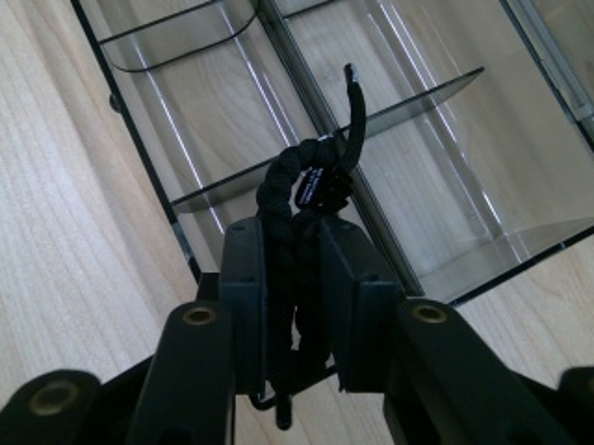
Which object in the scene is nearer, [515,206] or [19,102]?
[19,102]

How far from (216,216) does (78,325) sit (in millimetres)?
63

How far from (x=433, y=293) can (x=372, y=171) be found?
0.054 m

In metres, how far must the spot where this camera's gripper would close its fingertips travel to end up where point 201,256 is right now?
0.050

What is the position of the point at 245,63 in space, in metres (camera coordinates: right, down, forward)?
(-0.021, -0.065, 0.163)

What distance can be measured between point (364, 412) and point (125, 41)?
0.170 metres

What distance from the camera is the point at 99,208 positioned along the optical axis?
0.472ft

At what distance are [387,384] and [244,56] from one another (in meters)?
0.137

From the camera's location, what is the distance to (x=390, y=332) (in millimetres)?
75

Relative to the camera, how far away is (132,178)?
148 millimetres

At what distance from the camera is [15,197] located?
0.139 m

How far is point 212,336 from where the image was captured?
6.3cm

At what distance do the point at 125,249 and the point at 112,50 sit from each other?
0.079m

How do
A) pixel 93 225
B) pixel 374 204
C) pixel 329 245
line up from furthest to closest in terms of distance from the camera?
1. pixel 374 204
2. pixel 93 225
3. pixel 329 245

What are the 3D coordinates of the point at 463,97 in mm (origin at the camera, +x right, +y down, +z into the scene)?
(70, -53, 179)

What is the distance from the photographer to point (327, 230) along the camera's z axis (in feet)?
0.310

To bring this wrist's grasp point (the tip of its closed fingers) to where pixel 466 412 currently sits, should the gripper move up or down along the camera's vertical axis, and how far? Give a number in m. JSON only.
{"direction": "down", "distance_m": 0.017}

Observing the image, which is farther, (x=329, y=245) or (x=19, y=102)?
(x=19, y=102)

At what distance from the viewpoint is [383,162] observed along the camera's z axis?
0.550 ft

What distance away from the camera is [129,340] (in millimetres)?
139

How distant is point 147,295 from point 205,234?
0.031m

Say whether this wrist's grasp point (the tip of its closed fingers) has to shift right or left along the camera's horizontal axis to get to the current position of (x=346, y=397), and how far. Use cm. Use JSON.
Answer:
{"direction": "right", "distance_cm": 2.0}

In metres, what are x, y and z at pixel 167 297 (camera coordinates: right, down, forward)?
(-0.047, 0.028, 0.144)

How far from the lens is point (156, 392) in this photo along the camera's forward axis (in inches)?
2.03

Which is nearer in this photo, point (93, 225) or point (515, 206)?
point (93, 225)

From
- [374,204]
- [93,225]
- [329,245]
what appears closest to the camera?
[329,245]

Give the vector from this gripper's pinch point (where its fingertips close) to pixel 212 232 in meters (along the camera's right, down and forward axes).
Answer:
(-0.030, -0.003, 0.038)
